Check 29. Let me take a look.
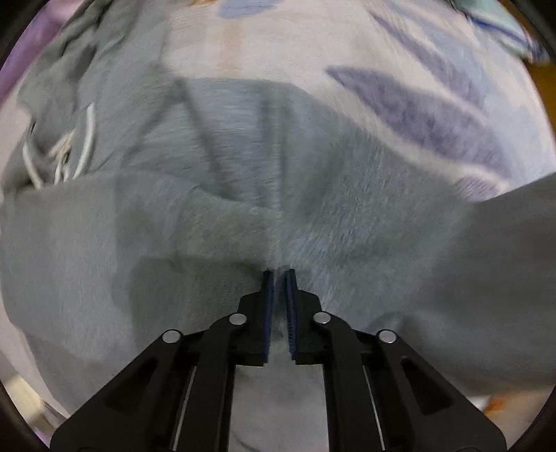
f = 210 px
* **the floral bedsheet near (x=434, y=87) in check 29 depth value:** 13.9cm
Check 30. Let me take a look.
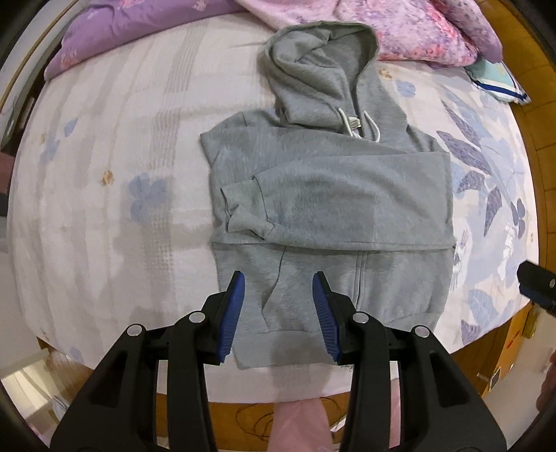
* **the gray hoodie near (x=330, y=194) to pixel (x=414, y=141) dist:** 22.7cm
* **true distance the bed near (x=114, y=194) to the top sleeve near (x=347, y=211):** 40.3cm
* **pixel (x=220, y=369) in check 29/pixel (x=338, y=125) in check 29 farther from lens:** pixel (x=338, y=125) in check 29
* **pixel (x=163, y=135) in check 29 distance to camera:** 11.9cm
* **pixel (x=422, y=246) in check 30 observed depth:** 32.5cm
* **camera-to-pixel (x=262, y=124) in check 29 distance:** 12.2cm
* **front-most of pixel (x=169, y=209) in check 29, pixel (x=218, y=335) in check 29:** pixel (x=218, y=335) in check 29
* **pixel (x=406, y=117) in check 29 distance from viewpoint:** 13.7cm
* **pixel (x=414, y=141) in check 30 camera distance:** 33.8cm
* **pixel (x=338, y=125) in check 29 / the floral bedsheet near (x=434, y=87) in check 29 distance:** 14.1cm
